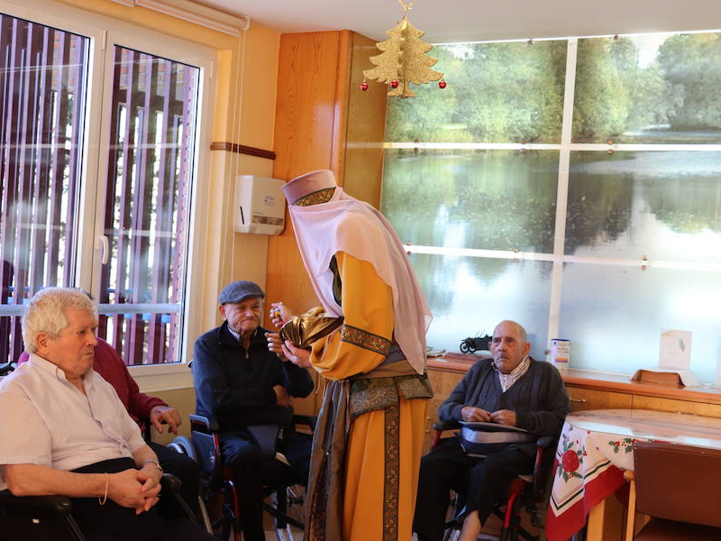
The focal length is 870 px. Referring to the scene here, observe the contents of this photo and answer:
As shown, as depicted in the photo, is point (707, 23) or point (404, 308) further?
point (707, 23)

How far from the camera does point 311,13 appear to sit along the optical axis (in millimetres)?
4779

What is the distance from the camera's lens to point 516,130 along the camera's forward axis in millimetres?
5218

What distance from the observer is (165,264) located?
487 cm

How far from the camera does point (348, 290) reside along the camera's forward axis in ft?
9.42

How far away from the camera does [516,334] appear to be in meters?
4.41

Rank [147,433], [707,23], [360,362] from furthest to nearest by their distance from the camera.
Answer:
1. [707,23]
2. [147,433]
3. [360,362]

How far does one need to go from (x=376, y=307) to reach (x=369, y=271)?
119 mm

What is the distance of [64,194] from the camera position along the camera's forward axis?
4305 millimetres

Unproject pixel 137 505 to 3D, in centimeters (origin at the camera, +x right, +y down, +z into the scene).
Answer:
(-70, 73, 273)

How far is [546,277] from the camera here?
5.09 m

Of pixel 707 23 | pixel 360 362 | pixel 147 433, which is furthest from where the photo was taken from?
pixel 707 23

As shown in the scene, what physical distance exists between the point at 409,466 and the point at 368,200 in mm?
2562

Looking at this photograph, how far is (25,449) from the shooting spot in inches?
101

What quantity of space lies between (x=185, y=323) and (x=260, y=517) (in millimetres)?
1567

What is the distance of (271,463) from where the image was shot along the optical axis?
3883 mm

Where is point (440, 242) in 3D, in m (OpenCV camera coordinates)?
(0.49, -0.17, 5.36)

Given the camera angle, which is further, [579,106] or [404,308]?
[579,106]

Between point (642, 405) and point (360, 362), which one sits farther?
point (642, 405)

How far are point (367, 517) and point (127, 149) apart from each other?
2.54 m

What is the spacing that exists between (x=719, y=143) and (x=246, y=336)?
2767mm

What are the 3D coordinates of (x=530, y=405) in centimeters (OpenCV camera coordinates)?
(84, 67, 430)

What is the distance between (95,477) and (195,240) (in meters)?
2.43
